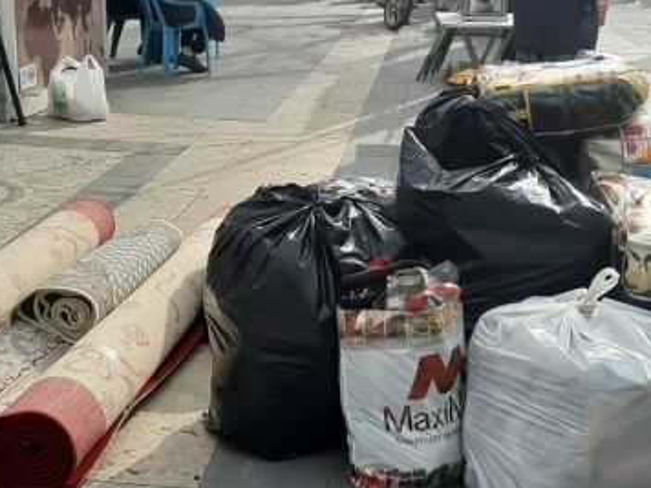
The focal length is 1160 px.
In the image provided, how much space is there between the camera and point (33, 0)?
8.99m

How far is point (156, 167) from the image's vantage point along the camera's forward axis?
24.1 ft

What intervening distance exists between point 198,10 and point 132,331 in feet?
25.3

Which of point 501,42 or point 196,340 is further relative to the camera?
point 501,42

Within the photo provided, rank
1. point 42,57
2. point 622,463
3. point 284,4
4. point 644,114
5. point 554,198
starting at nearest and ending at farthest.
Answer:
point 622,463, point 554,198, point 644,114, point 42,57, point 284,4

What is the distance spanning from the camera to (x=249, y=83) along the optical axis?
11.1m

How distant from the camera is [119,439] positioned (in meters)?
3.61

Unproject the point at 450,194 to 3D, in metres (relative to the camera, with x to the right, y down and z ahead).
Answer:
(0.37, -0.15, 3.43)

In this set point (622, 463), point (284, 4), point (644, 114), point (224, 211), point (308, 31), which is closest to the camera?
point (622, 463)

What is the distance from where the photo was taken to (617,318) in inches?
119

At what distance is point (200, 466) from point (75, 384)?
0.44m

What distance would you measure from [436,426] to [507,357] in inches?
12.8

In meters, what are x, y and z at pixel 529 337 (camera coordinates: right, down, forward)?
(0.53, 0.24, 2.98)

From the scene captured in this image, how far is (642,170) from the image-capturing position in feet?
13.5

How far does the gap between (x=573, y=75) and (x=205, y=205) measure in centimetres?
272

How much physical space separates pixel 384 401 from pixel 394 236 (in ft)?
1.97

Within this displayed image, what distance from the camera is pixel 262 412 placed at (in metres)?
3.40

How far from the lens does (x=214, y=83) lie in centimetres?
1109

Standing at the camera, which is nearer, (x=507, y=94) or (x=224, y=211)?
(x=507, y=94)

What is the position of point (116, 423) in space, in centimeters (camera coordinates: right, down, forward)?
(-64, 55, 357)

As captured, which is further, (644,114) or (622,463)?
(644,114)

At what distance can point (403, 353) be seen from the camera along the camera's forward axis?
3.12 m

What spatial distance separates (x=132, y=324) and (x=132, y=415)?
0.31 meters
